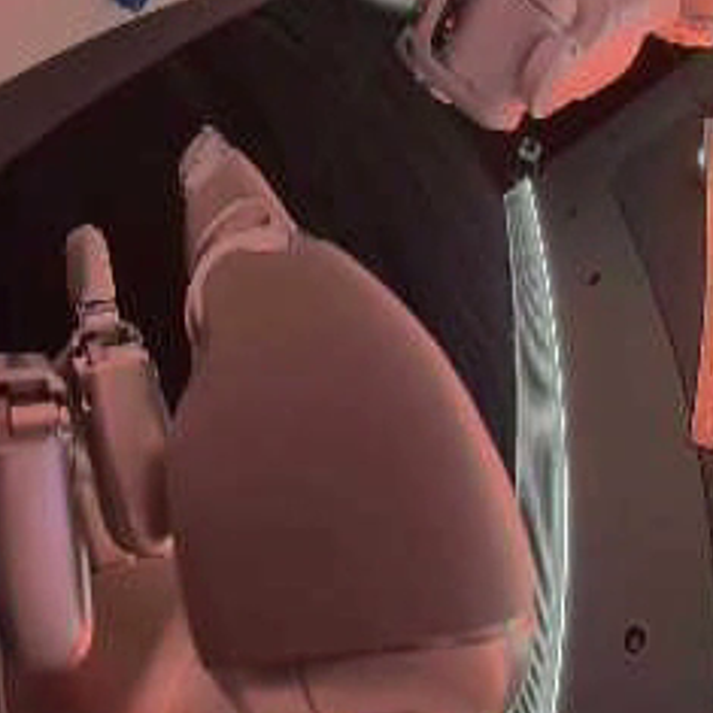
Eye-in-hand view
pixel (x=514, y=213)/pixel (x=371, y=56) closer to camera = Pixel (x=371, y=56).
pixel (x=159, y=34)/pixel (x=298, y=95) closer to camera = Pixel (x=159, y=34).
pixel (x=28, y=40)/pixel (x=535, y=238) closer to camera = Pixel (x=28, y=40).
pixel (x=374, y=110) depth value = 1.62 m.
